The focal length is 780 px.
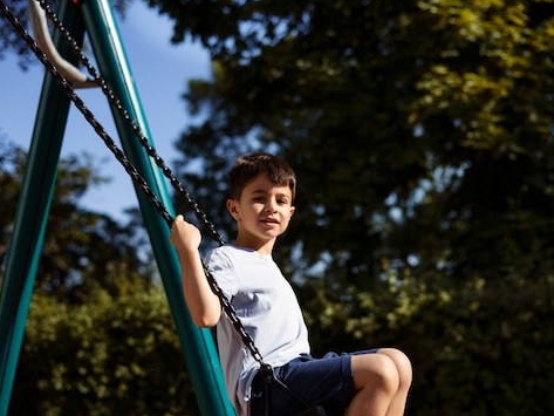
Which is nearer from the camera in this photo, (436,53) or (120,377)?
(120,377)

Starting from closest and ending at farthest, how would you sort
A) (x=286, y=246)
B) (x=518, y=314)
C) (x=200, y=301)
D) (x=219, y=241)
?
(x=200, y=301)
(x=219, y=241)
(x=518, y=314)
(x=286, y=246)

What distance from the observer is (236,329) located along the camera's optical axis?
233cm

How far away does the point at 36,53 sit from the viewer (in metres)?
2.75

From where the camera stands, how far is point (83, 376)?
671cm

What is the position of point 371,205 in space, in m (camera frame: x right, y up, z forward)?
(1.24, 0.03, 10.23)

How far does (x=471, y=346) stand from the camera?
6425mm

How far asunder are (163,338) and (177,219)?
4578 millimetres

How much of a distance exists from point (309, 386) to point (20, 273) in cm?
203

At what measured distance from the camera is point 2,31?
9.92 m

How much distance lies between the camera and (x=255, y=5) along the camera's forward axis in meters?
10.4

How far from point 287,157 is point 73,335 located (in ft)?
17.0

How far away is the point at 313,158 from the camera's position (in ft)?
35.0

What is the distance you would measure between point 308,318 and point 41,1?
439 cm

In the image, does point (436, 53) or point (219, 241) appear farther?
point (436, 53)

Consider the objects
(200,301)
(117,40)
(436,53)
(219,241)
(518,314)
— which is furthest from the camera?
(436,53)

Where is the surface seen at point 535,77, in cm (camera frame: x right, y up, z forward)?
(326, 164, 989)

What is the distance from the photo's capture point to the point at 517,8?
10.0 meters

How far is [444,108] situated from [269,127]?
5.39 meters

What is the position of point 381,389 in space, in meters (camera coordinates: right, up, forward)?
(0.30, -0.53, 2.27)

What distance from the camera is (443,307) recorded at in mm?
6567

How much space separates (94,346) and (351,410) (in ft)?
15.8

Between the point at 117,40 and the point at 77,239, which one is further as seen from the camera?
the point at 77,239
